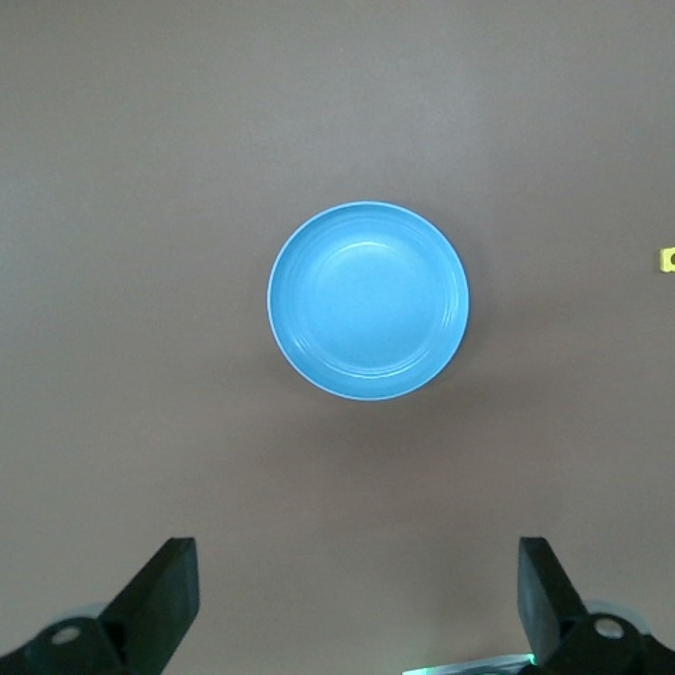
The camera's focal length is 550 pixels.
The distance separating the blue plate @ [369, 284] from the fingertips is 40.1 cm.
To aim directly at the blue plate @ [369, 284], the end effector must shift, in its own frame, up.
